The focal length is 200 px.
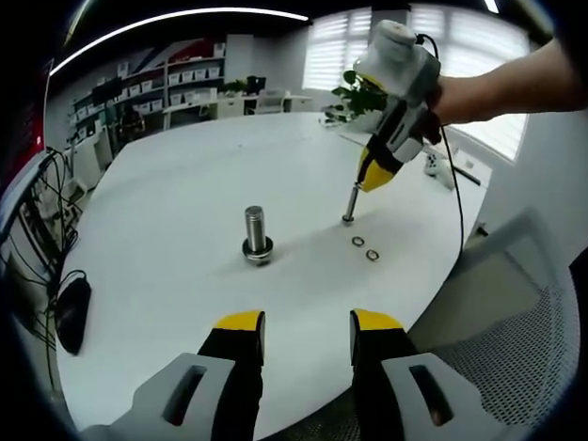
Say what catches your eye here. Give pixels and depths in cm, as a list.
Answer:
- stud [256,236]: 20.7 cm

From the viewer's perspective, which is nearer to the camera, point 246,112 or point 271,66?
point 246,112

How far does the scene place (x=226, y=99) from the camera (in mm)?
2414

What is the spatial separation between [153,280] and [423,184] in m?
0.614

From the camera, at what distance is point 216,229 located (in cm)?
27.1

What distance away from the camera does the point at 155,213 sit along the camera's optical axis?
291 mm

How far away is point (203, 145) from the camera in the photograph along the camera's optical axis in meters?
0.575

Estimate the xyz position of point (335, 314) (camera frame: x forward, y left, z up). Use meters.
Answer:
(0.183, -0.041, -0.095)

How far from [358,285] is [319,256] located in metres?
0.061

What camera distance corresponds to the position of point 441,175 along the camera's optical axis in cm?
48.2

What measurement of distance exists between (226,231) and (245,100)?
3152 millimetres

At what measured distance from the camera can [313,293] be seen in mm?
202

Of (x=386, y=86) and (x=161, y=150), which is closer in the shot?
(x=386, y=86)

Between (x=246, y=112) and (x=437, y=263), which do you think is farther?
(x=246, y=112)

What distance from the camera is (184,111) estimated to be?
3.687m

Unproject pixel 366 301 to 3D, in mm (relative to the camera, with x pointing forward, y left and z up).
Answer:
(194, -78, -88)

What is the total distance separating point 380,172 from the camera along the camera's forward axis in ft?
0.672

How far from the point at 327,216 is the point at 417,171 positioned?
426 mm
